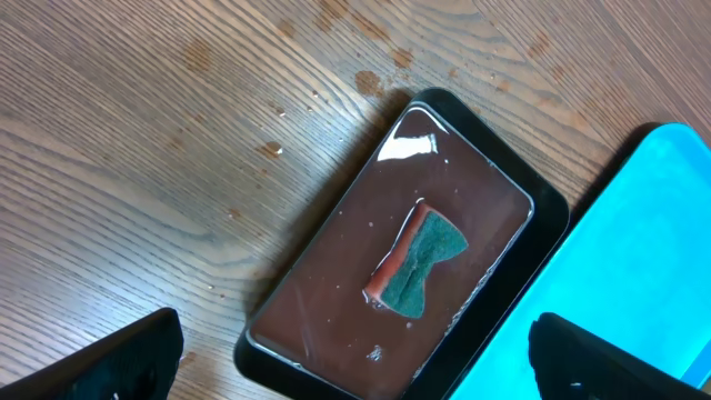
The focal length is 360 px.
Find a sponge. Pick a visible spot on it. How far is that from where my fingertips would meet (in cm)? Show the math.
Where the fingertips would meet: at (353, 328), depth ≈ 9.5 cm
Sponge: at (430, 242), depth ≈ 30.6 cm
Forward = object depth − fingertip depth = 30.6 − 9.5 = 21.1 cm
Right of the fingertips ≈ 6.3 cm
Down from the fingertips ≈ 0.2 cm
Total distance = √(forward² + right² + down²) = √(21.1² + 6.3² + 0.2²) = 22.0 cm
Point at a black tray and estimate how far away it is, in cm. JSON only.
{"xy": [260, 366], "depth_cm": 30.5}
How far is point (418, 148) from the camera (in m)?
0.316
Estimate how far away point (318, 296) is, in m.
0.318
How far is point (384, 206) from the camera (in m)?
0.319
